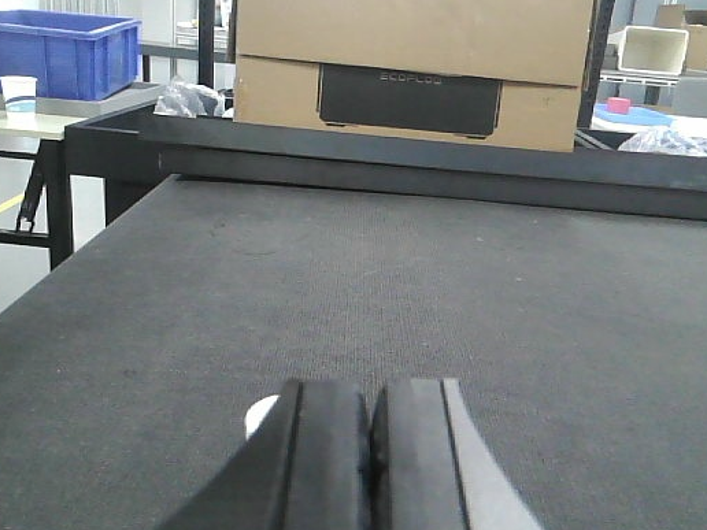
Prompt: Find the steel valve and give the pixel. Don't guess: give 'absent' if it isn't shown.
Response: absent

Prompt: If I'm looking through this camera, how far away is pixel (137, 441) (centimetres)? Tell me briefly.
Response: About 36.7 cm.

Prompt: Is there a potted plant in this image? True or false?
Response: false

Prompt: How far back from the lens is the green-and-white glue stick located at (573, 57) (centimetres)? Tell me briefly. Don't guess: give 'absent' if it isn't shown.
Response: absent

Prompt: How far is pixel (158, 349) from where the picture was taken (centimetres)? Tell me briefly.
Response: Somewhere near 46.3 cm.

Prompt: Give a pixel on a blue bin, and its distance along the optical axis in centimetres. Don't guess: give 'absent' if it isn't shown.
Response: (52, 48), 142.5 cm

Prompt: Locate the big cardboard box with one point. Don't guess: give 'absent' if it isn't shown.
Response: (408, 48)

